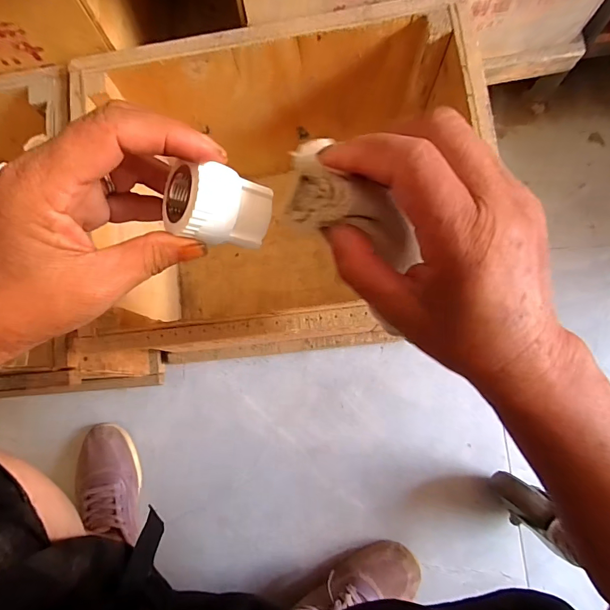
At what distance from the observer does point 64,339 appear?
0.382 meters

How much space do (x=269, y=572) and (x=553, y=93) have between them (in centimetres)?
82.2

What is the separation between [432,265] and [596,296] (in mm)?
620

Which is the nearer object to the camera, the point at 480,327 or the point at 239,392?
the point at 480,327

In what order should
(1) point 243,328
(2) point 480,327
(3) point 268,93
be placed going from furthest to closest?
(3) point 268,93
(1) point 243,328
(2) point 480,327

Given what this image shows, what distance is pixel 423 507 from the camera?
1.903 feet

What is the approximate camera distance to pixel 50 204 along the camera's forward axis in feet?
0.511

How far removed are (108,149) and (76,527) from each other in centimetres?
35.9

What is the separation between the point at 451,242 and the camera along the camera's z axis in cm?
15.5

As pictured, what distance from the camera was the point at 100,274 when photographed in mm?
177

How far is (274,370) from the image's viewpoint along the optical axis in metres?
0.624

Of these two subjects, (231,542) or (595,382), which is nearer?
(595,382)

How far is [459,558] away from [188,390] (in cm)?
47.4

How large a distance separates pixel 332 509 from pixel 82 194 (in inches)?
22.01

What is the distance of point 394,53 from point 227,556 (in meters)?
0.687

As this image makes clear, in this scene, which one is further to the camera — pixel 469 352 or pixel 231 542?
pixel 231 542

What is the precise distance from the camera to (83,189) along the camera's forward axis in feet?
0.552

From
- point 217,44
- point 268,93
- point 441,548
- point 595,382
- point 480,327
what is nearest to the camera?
point 480,327

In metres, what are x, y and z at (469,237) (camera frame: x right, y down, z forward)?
(0.060, -0.024, 0.154)

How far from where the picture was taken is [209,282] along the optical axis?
642 millimetres

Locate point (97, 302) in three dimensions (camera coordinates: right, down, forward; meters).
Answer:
(-0.096, 0.000, 0.178)

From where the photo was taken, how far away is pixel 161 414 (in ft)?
2.039

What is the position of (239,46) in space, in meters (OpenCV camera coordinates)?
(-0.068, -0.256, 0.416)
